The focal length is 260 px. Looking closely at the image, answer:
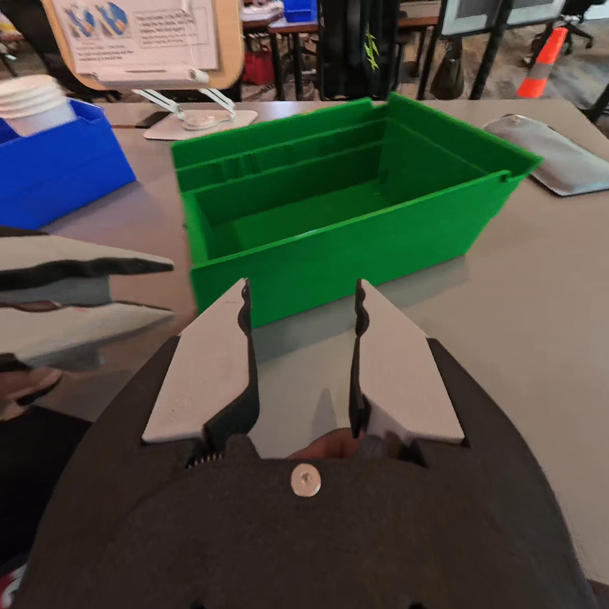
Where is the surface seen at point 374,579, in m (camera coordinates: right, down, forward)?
(0.011, 0.042, 0.039)

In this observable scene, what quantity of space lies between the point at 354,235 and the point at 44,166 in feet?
1.467

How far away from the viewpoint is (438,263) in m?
0.273

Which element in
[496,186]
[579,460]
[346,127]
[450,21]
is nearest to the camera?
[579,460]

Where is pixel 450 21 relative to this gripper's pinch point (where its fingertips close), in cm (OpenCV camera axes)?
(32.4, -61.2, 41.4)

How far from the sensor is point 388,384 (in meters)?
0.074

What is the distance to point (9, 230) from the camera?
0.141 meters

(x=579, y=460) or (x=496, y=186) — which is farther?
(x=496, y=186)

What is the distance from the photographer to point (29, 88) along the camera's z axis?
34.3cm

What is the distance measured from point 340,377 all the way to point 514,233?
0.273 metres

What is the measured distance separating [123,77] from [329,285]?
21.07 inches

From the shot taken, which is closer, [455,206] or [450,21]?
[455,206]

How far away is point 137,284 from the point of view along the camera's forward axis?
297 mm

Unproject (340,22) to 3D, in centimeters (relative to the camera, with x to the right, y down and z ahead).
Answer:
(19.1, -149.9, 135.7)

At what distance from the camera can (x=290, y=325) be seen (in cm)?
24.8

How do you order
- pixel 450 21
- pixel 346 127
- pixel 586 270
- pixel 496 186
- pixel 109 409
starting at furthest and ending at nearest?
pixel 450 21, pixel 346 127, pixel 586 270, pixel 496 186, pixel 109 409

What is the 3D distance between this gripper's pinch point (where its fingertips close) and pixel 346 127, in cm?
27.9

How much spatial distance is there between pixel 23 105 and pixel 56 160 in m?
0.077

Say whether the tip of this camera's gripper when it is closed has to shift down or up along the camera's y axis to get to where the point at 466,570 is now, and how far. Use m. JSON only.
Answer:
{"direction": "down", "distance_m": 0.056}

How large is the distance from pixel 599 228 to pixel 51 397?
588 millimetres

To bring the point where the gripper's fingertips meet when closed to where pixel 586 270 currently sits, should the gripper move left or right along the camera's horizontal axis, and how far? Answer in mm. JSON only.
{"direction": "right", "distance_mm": 287}

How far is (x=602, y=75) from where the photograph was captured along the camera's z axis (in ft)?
8.743

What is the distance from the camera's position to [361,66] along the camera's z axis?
149.4 centimetres

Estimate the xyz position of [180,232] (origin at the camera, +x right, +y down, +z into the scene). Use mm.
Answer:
(-171, -99, 350)

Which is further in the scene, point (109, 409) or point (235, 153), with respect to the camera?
point (235, 153)

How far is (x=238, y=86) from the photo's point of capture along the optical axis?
2297 mm

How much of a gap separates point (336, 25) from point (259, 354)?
1934 millimetres
